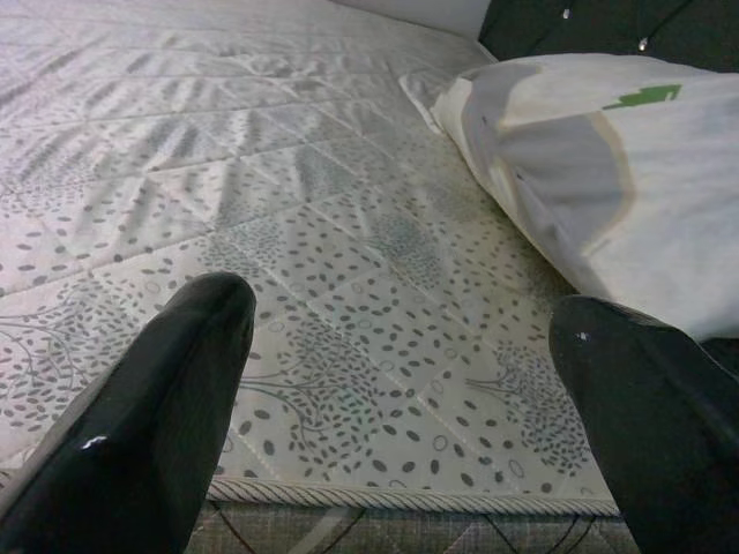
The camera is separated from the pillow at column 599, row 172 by 33 cm.
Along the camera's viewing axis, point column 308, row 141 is 54 cm out.
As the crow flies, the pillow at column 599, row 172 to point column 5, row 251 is 39 cm.
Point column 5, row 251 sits 29 cm from the camera.
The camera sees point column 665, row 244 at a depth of 26 cm.
